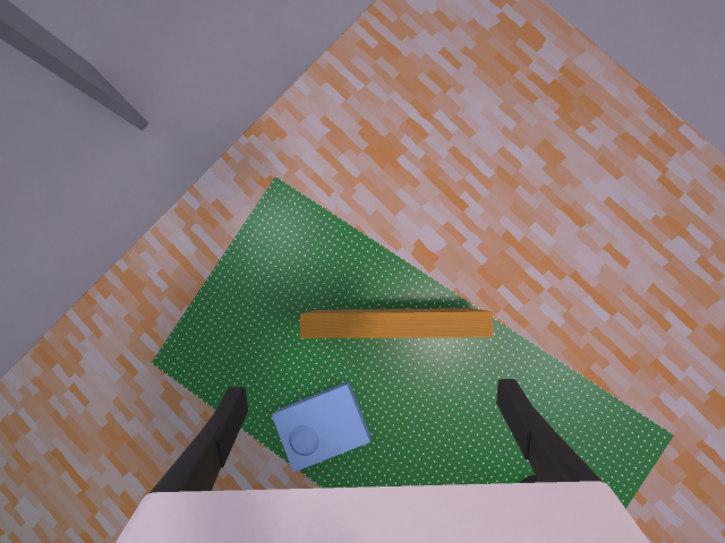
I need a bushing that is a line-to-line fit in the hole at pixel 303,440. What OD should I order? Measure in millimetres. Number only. 40
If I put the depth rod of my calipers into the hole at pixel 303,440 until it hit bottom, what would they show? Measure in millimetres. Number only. 7
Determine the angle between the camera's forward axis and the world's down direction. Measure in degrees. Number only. 5
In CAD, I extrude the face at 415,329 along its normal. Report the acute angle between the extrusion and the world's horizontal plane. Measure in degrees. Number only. 90
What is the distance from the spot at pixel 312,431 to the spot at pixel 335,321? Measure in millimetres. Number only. 187
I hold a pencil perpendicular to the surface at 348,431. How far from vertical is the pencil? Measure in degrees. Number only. 0
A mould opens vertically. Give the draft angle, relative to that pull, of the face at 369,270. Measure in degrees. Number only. 90
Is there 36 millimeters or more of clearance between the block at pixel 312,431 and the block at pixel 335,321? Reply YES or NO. YES.
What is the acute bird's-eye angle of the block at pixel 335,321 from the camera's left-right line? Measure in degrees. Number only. 1
